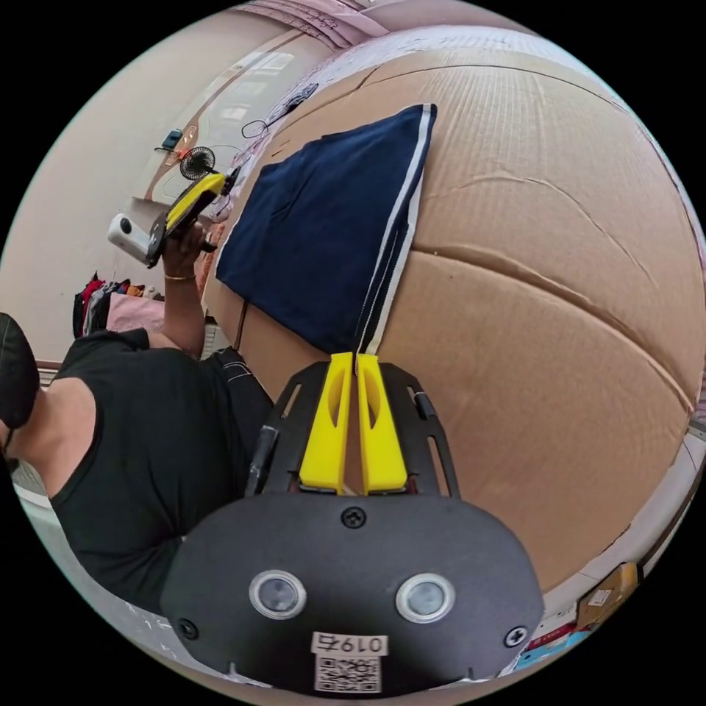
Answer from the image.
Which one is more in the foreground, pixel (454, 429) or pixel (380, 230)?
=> pixel (454, 429)
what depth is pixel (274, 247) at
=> 52 centimeters
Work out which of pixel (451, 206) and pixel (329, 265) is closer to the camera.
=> pixel (451, 206)
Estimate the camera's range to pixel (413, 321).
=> 29 centimeters
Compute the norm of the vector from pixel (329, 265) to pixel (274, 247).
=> 28 centimeters
